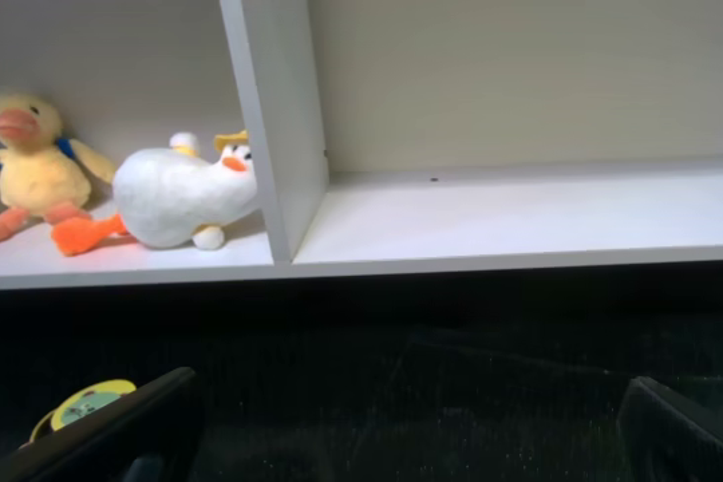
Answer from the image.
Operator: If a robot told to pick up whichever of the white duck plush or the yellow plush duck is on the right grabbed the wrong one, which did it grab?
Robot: the yellow plush duck
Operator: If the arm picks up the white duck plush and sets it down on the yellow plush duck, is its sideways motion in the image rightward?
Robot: no
